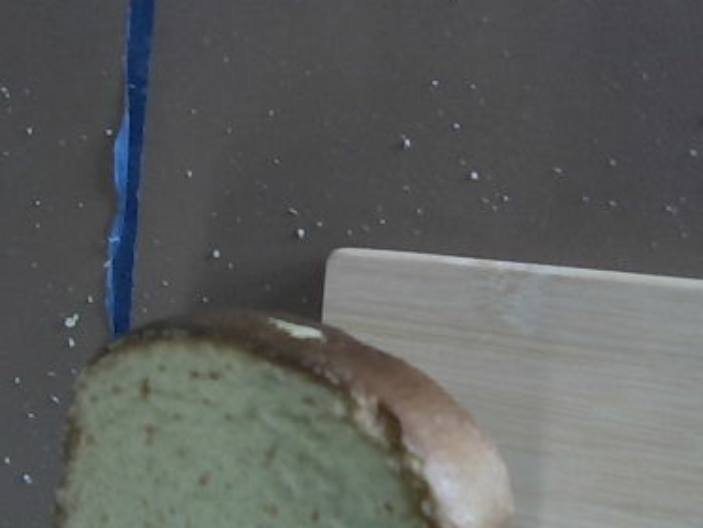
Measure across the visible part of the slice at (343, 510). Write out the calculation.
True size: about 8.6 cm
Edge pixels: (59, 510), (510, 510)
Apparent size = 510 - 59 = 451 px
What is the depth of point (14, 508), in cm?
30.5
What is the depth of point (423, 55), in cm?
24.0
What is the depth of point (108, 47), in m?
0.284
